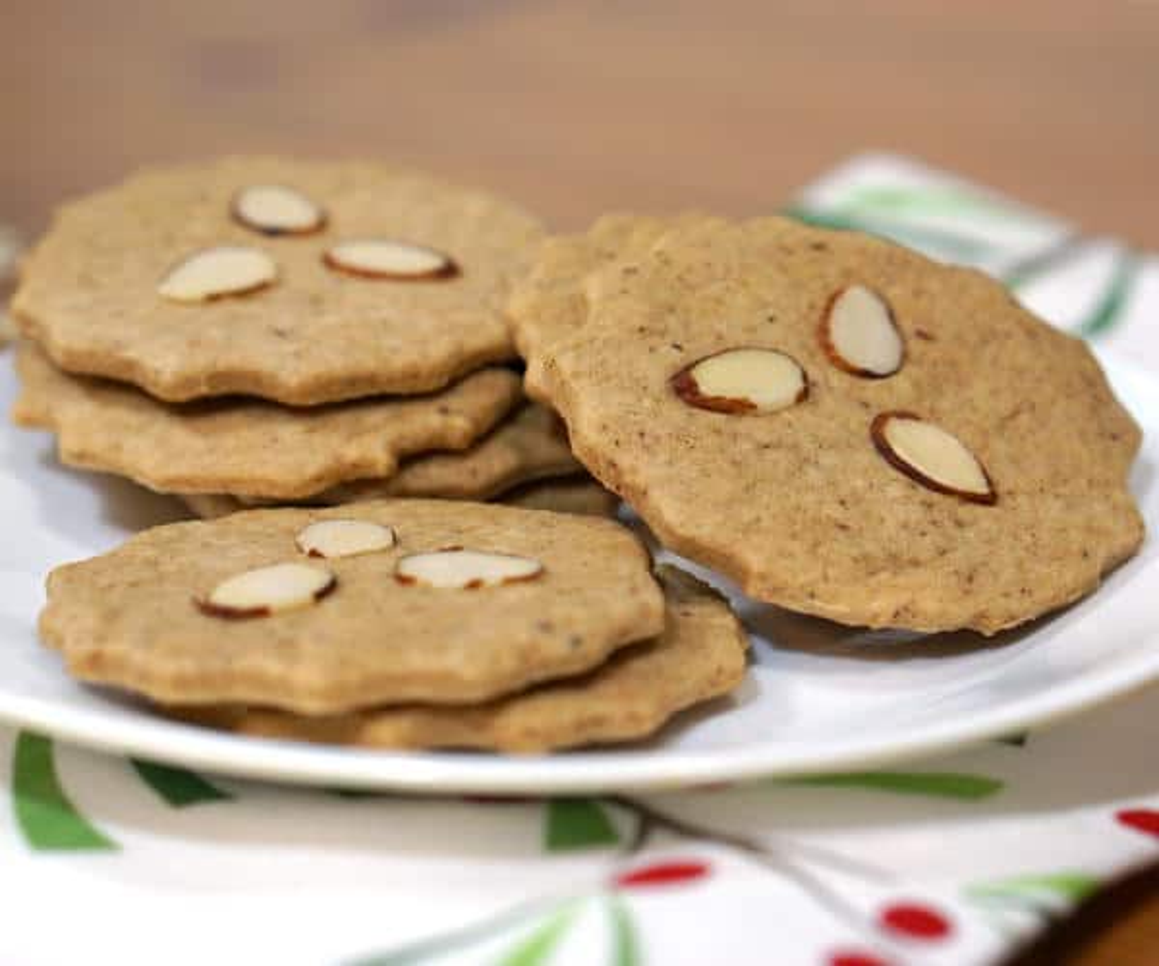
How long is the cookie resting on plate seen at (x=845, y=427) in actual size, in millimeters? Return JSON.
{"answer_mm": 80}
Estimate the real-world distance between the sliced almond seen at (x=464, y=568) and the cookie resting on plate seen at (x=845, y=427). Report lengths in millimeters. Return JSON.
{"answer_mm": 56}
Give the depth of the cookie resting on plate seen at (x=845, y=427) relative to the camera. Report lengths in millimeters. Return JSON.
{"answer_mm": 337}
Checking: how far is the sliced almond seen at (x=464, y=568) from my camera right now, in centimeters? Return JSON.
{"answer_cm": 30.8}
